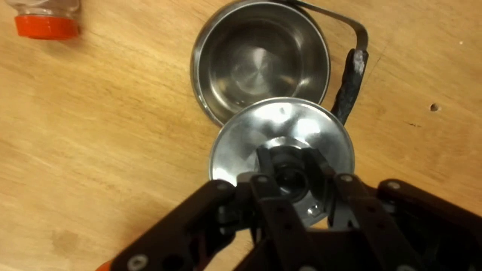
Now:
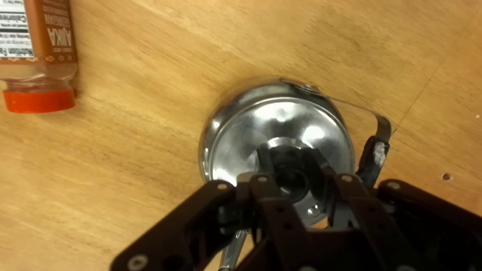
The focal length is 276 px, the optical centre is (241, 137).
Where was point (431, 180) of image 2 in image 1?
[419, 111]
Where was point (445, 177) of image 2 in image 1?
[433, 108]
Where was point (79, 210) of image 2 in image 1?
[85, 145]
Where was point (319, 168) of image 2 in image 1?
on the gripper
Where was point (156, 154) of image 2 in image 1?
[153, 88]
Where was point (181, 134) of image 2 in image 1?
[175, 68]
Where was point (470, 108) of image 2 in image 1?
[452, 35]
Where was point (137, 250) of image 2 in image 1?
on the gripper
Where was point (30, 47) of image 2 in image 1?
out of view
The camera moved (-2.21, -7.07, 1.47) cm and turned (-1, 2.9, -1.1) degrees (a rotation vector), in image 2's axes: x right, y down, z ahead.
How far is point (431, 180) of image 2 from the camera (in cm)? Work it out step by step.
Same point in image 1: (419, 111)
Lens distortion: small
With the camera's turn undone = (419, 111) rotated by (1, -2.9, 1.1) degrees = (401, 110)
Parallax in y = 110 − 180 = -70 px
Pixels from centre = 110 − 137 = -27 px
Depth = (focal length × move down − pixels from centre × move ahead) ÷ parallax = (276 × (-7.07) − (-27) × 1.47) ÷ (-70) = (-1951.32 − (-39.69)) ÷ (-70) = -1911.63 ÷ (-70) = 27.3 cm
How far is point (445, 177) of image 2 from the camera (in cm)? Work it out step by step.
Same point in image 1: (433, 108)
Lens distortion: small
With the camera's turn undone = (433, 108) rotated by (1, -2.9, 1.1) degrees = (414, 108)
Parallax in y = 108 − 177 = -69 px
Pixels from centre = 108 − 137 = -29 px
Depth = (focal length × move down − pixels from centre × move ahead) ÷ parallax = (276 × (-7.07) − (-29) × 1.47) ÷ (-69) = (-1951.32 − (-42.63)) ÷ (-69) = -1908.69 ÷ (-69) = 27.7 cm
